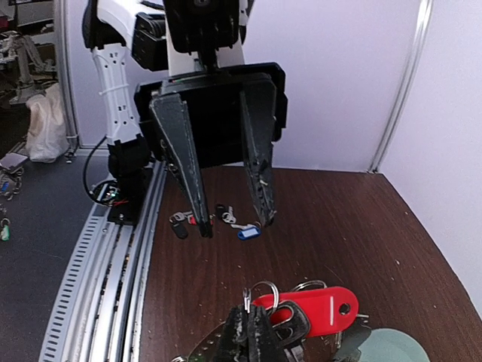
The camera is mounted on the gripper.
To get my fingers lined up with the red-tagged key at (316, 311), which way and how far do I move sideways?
Right by 1.1 inches.
